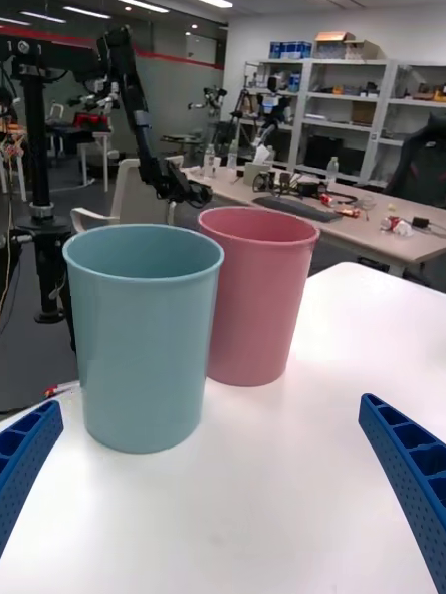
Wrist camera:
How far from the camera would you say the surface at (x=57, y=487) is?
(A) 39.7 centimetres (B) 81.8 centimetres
A
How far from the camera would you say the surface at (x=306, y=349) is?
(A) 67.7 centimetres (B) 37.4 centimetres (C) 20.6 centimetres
A
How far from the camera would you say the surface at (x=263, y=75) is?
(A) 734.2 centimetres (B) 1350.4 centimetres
A
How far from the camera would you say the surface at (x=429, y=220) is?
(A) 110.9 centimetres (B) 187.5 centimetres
B
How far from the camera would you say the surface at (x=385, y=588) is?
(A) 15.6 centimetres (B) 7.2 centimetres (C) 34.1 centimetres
C
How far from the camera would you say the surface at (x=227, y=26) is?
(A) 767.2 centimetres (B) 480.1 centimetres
A
